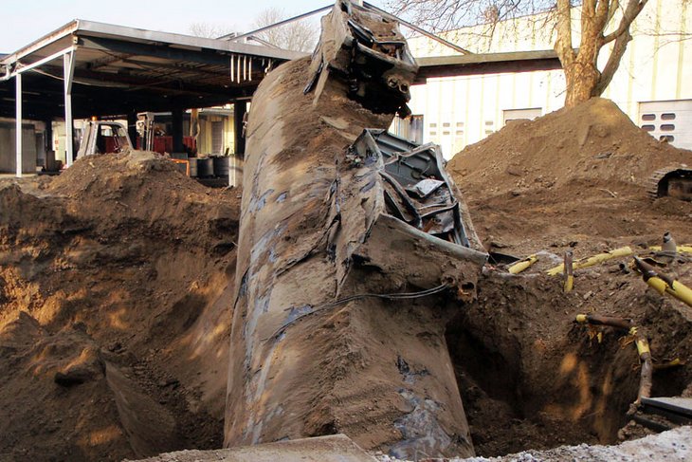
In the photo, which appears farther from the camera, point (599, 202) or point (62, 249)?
point (599, 202)

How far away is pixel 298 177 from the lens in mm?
5027

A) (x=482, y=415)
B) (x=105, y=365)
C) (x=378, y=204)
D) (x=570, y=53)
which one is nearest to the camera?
(x=378, y=204)

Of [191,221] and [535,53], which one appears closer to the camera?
[191,221]

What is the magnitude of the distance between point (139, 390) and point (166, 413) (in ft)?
1.28

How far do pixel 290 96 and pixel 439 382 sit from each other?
440cm

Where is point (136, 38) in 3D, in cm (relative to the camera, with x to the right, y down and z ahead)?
(-373, -342, 1226)

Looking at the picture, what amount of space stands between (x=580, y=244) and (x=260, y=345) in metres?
4.74

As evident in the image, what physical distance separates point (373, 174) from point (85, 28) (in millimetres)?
9442

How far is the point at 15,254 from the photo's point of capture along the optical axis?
6.55 m

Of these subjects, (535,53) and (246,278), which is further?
(535,53)

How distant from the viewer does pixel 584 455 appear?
2133 mm

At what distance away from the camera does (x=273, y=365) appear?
10.8ft

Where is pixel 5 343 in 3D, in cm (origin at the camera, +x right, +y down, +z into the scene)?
(-260, 86, 526)

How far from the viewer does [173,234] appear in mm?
7164

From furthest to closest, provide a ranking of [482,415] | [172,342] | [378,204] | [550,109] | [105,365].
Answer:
[550,109], [172,342], [105,365], [482,415], [378,204]

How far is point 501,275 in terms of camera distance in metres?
5.09

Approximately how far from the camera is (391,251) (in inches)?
131

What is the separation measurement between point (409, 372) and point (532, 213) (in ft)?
24.4

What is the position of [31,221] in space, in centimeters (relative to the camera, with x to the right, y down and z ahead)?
(-306, -9, 673)

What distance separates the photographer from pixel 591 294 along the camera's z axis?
4750 mm

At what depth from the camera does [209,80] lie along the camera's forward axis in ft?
55.8

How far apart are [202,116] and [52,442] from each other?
3189cm
